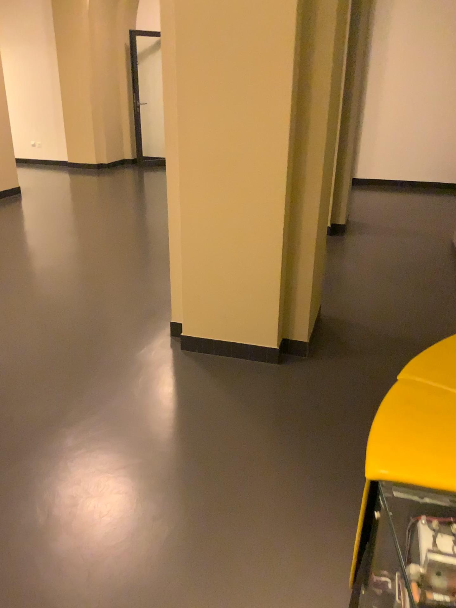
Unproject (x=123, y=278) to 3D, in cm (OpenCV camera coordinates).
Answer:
(-79, -15, 385)

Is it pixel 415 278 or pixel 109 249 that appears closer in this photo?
pixel 415 278

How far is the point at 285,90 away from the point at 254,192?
1.54 feet

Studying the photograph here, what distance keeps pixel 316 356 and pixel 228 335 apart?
0.50 m

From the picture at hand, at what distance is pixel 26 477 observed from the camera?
1.89 metres

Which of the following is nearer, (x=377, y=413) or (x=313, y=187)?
(x=377, y=413)

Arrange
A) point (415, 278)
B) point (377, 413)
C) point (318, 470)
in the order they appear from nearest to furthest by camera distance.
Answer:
1. point (377, 413)
2. point (318, 470)
3. point (415, 278)

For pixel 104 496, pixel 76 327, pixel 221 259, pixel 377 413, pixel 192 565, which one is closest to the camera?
pixel 377 413

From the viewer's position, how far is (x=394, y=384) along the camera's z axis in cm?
160

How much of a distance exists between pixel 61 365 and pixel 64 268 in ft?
5.00

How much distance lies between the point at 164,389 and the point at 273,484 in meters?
0.80

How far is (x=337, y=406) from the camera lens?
92.4 inches

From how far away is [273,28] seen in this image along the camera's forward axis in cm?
212

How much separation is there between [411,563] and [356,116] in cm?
430

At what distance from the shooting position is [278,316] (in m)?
2.62

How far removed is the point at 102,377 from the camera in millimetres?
2561

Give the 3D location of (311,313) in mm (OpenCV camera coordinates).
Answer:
(452, 87, 2707)

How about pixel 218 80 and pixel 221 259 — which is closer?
pixel 218 80

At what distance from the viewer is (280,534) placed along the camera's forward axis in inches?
65.7

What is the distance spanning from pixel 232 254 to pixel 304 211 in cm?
41

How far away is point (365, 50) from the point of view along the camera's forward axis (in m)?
4.60

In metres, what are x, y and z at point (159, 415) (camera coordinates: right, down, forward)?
(-0.31, 0.53, 2.27)

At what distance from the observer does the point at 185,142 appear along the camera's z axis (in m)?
2.45
